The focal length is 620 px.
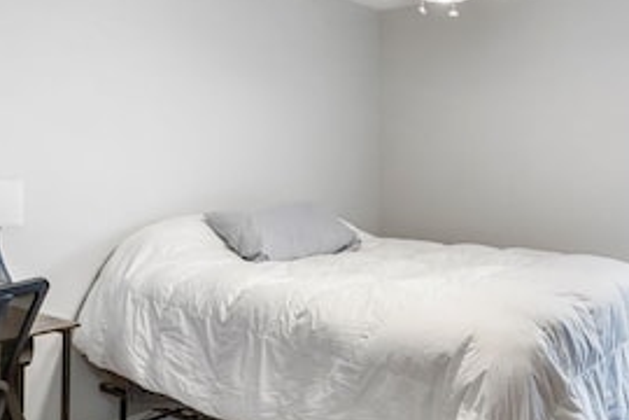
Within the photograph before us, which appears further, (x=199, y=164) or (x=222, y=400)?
(x=199, y=164)

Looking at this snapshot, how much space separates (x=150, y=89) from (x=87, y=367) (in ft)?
4.56

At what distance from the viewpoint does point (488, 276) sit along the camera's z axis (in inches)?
100

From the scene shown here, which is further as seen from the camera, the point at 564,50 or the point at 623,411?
the point at 564,50

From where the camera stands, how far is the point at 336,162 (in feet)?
14.3

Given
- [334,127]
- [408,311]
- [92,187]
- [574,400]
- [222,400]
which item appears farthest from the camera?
[334,127]

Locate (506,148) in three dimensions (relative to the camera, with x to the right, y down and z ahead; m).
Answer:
(1.28, -0.41, 3.89)

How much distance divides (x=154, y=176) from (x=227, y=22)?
0.98m

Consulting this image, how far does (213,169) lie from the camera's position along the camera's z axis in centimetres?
369

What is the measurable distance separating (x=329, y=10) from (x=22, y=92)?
2.01 metres

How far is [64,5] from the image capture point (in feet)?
10.3

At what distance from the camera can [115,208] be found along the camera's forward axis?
3.33 m

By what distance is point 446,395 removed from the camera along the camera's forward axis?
5.94ft

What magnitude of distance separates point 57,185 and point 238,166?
38.8 inches

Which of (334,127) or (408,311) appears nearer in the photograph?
(408,311)

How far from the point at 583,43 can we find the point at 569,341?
2.29 metres

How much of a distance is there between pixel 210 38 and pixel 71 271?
4.65 ft

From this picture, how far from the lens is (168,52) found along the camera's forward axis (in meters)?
3.47

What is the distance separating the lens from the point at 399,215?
4.56 metres

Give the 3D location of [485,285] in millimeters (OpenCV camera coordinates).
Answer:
(669, 292, 2305)

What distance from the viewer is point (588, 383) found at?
1959 millimetres

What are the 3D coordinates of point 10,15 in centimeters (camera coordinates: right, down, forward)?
(-124, -84, 298)

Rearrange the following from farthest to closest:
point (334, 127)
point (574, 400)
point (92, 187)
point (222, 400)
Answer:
1. point (334, 127)
2. point (92, 187)
3. point (222, 400)
4. point (574, 400)
